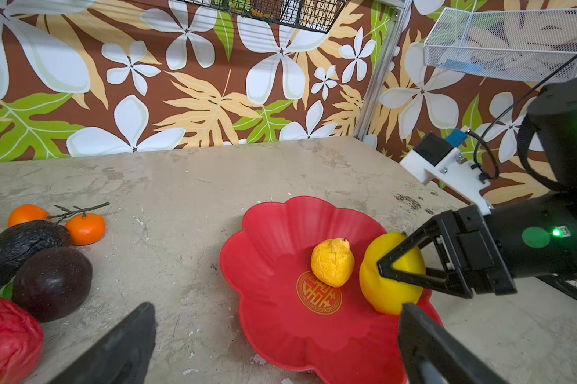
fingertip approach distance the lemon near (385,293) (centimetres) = 12.4
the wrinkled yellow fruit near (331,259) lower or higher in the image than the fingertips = higher
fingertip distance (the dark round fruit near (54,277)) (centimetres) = 24.2
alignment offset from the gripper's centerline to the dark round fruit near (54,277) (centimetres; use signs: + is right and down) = -20.0, +8.9
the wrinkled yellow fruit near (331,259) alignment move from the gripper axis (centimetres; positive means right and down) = +7.2, +13.9
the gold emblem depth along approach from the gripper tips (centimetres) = 15.4
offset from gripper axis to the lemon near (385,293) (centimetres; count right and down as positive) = +11.9, +13.5
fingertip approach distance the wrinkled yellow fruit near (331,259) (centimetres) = 17.5
